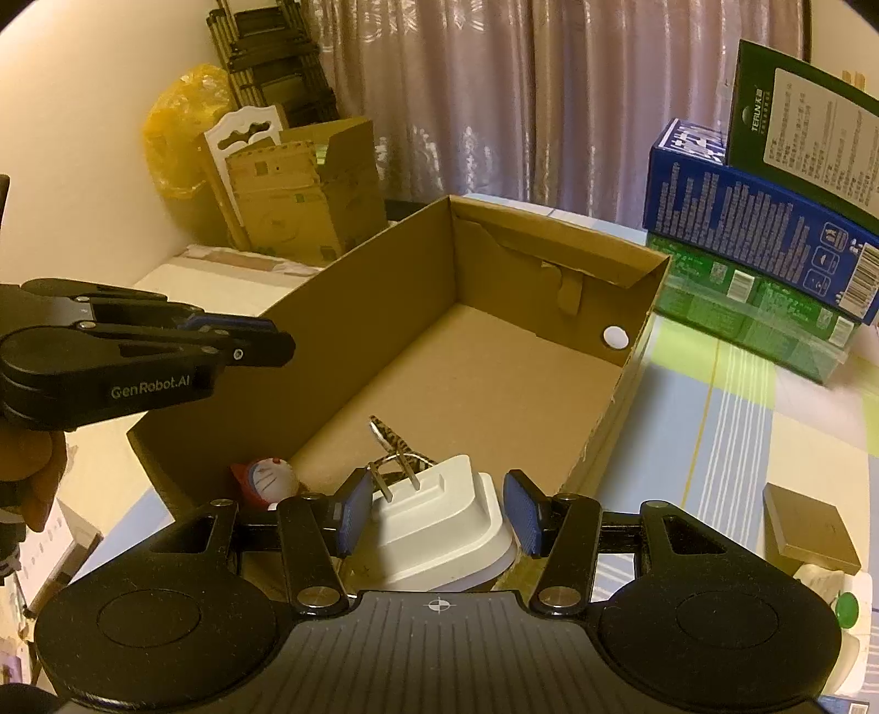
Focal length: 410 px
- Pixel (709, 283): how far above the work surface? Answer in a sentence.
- It's 6.5 cm up.
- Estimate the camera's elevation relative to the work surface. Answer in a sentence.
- It's 27.4 cm up.
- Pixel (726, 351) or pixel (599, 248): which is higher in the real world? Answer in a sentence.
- It's pixel (599, 248).
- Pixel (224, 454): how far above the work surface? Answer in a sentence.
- Its height is 5.8 cm.
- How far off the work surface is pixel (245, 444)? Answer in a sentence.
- Its height is 4.9 cm.
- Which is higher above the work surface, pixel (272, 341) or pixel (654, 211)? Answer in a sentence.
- Pixel (272, 341) is higher.
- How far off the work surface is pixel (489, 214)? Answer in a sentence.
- Its height is 11.7 cm.
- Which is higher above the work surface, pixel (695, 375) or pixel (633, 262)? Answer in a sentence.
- Pixel (633, 262) is higher.
